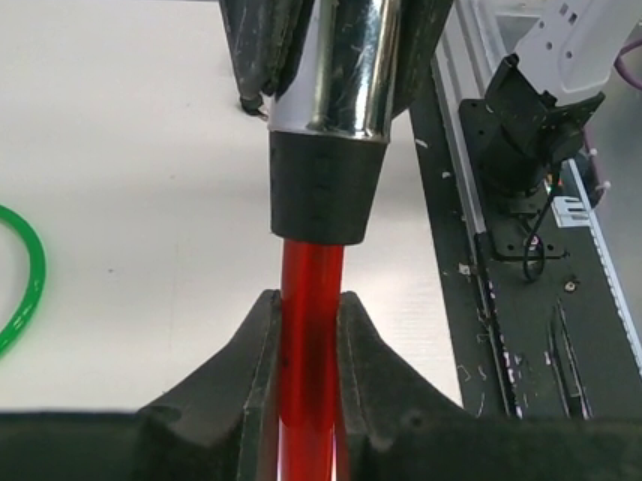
- what depth is the point at (599, 5) at
- I'd estimate 39.0 cm.
- What depth would a depth sensor at the camera report for the point at (45, 99)?
- Depth: 59.7 cm.
- For this image, is the camera closer to the point at (449, 57) or not, when compared with the point at (290, 51)? Return a boolean.
- false
